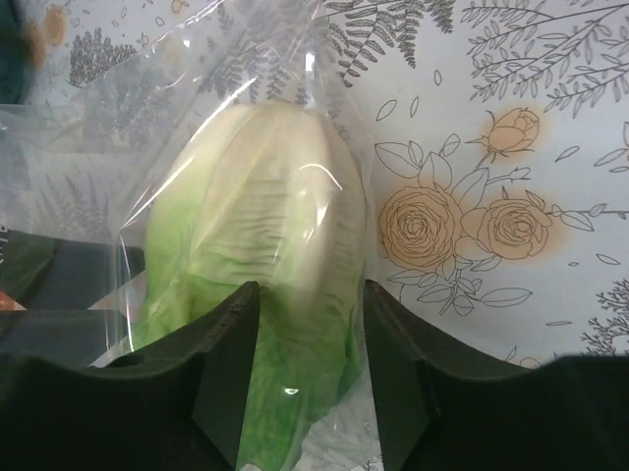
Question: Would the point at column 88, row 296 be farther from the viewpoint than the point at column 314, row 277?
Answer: Yes.

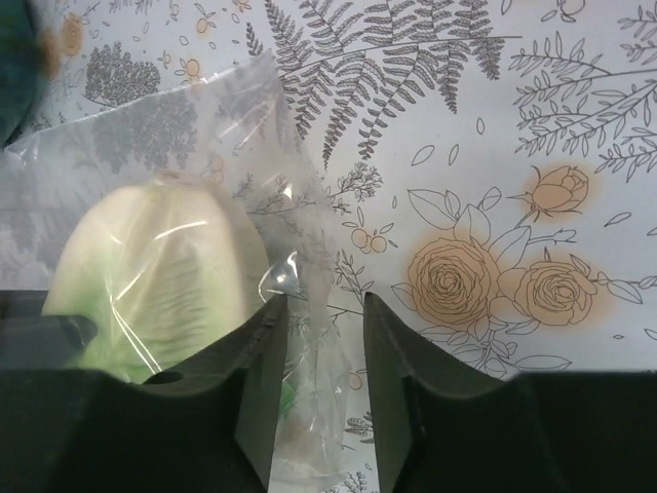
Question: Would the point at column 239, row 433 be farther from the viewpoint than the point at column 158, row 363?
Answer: No.

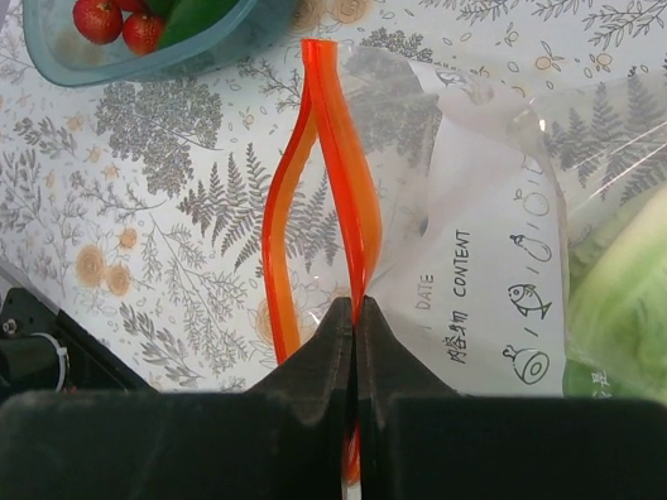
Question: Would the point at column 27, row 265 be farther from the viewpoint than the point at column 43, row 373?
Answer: Yes.

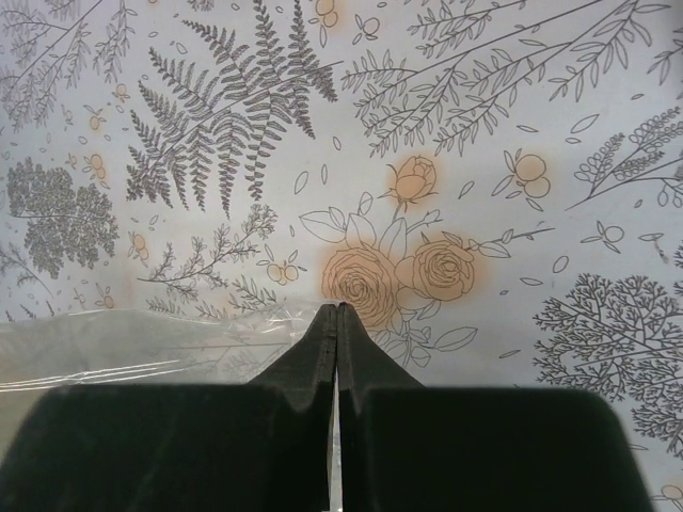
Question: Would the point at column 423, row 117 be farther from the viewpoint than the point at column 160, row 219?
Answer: No.

